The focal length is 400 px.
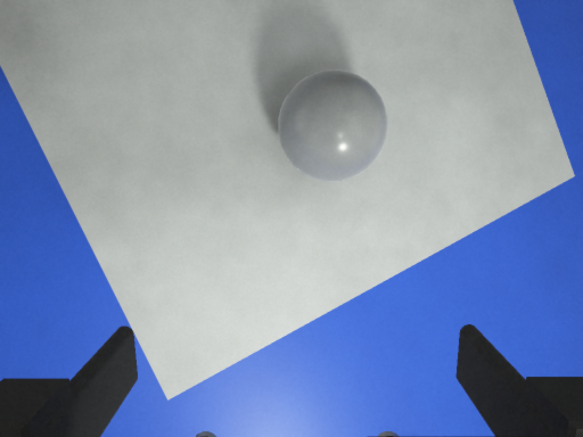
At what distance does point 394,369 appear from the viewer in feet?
0.96

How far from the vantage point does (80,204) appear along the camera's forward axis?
0.24m

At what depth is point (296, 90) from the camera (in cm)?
22.6

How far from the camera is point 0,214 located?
0.745 feet

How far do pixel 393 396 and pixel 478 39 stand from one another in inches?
11.12

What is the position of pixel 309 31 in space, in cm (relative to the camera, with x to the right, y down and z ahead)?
(1.2, -13.0, 27.7)

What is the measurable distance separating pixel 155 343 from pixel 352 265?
0.14 m

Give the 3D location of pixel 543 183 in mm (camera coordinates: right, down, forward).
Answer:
(209, -29, 331)

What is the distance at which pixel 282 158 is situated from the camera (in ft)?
0.89

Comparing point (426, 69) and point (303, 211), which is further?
point (426, 69)

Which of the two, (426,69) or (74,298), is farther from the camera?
(426,69)

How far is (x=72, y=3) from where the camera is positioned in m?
0.24

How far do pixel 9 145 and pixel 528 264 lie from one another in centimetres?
37.8

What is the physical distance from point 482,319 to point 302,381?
0.15 meters

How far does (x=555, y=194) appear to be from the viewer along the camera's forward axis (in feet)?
1.10

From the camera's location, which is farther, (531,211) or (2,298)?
(531,211)

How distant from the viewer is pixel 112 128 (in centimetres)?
24.2

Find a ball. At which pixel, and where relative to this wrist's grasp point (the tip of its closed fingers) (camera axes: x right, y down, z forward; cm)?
[333,125], offset (2.1, -9.5, 7.8)
